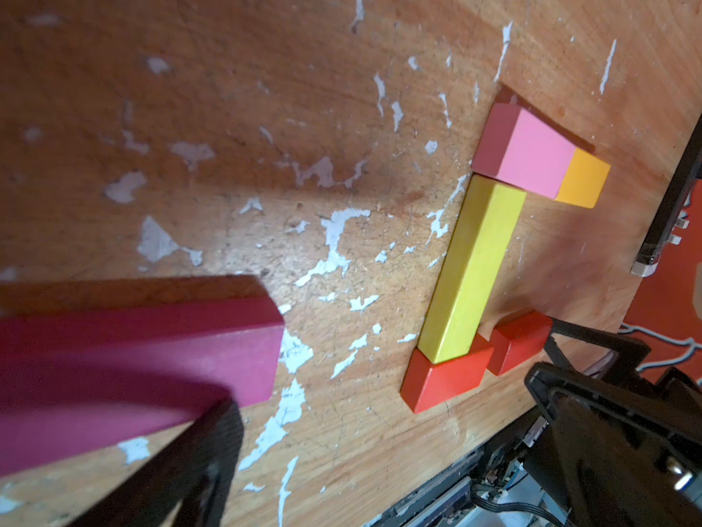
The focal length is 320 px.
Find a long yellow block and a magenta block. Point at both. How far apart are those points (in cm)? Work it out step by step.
Long yellow block: pixel (492, 204), depth ≈ 14.3 cm
Magenta block: pixel (76, 382), depth ≈ 6.9 cm
Difference in the image plane ≈ 11.9 cm
Depth difference = 14.3 - 6.9 = 7.4 cm
Distance = √(difference in the image plane² + depth difference²) = √(11.9² + 7.4²) = 14.0 cm
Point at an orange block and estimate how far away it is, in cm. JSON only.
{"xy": [434, 382], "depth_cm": 16.8}
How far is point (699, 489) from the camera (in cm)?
14.6
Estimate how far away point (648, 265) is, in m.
0.396
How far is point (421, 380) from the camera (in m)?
0.164
